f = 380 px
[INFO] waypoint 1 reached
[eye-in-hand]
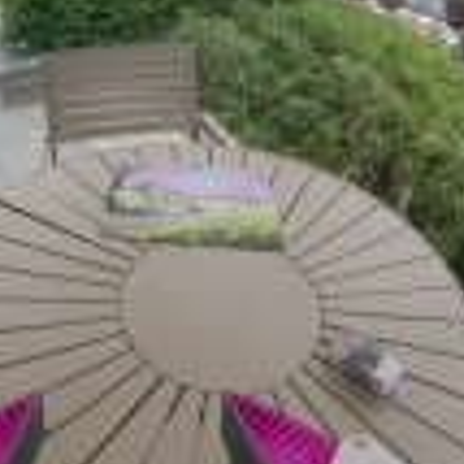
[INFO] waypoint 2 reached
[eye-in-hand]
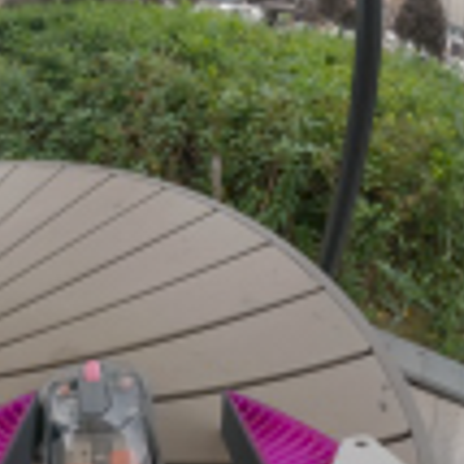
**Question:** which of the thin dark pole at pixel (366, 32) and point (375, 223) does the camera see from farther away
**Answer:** point (375, 223)

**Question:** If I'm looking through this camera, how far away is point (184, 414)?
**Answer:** ~0.21 meters

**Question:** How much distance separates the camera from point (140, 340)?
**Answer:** ~0.25 meters

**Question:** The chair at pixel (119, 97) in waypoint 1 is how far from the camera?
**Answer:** ~1.12 meters

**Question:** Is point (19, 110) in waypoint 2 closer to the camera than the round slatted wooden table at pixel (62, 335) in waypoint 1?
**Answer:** no

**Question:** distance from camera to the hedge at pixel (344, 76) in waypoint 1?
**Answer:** ~2.07 meters

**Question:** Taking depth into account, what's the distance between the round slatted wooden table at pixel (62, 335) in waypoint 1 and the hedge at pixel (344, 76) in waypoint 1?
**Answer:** ~2.18 meters

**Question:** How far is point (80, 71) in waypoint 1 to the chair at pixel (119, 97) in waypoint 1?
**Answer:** ~0.15 meters

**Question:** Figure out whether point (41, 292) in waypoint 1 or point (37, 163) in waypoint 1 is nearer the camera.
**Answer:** point (41, 292) in waypoint 1

